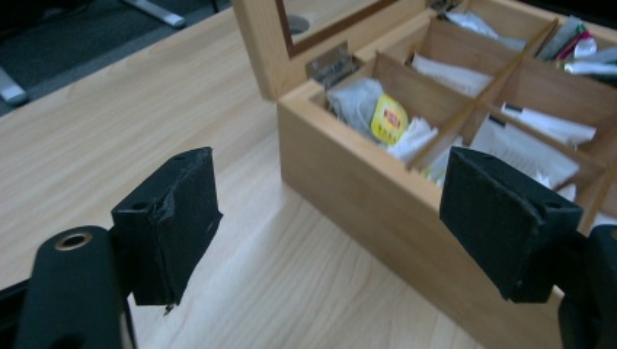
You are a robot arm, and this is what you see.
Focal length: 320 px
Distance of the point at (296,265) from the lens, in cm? Approximately 19.4 centimetres.
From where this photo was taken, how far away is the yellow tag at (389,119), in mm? Approximately 198 millimetres.
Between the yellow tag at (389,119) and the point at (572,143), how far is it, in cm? Approximately 10.5 centimetres.
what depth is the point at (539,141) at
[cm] Approximately 16.3 centimetres.
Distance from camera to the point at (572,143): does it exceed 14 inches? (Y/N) N.
